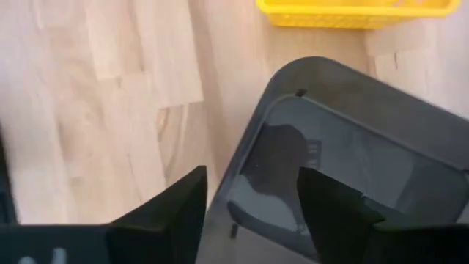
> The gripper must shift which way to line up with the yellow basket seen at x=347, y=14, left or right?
I'd say right.
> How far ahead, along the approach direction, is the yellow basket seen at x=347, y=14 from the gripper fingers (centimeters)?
Roughly 6.2 centimeters ahead of the tips.
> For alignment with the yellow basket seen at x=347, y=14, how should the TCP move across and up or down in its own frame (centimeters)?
Move 5.8 centimeters to the right and 7.3 centimeters up.
